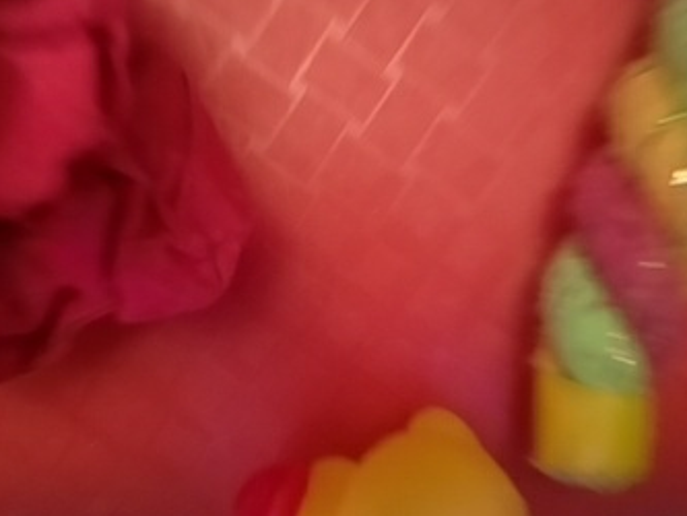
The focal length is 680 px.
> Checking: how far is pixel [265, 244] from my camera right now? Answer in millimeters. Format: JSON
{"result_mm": 84}
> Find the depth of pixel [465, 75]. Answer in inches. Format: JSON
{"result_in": 3.3}
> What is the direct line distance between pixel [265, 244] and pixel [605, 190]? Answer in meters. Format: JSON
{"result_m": 0.039}
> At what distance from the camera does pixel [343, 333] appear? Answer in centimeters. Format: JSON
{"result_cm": 8.5}
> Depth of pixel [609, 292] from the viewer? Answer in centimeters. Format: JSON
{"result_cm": 7.3}
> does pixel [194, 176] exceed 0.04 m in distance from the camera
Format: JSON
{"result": true}
